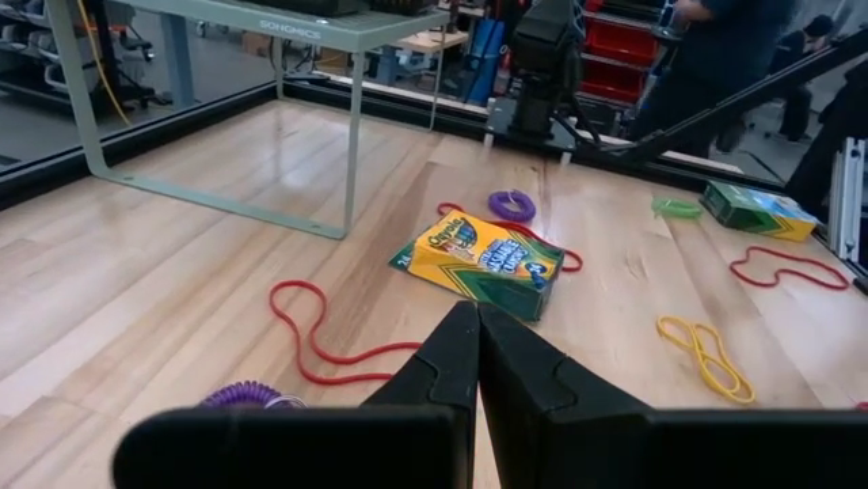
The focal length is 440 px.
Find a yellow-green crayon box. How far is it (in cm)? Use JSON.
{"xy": [468, 256], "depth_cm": 31.6}
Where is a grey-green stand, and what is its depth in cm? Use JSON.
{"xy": [360, 33], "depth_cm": 27.3}
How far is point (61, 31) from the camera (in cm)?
31.2
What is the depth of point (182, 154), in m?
0.431
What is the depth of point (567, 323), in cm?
30.8
